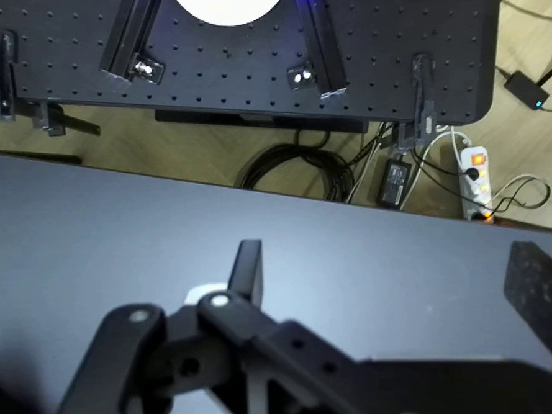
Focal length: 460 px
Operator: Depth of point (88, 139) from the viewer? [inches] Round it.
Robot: 55 inches
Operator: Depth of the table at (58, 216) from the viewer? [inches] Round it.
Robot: 23 inches
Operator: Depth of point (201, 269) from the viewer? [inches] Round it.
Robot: 23 inches
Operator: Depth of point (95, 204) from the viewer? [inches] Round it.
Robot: 23 inches
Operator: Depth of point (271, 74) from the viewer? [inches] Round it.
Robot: 22 inches
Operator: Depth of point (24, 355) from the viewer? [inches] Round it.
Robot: 24 inches
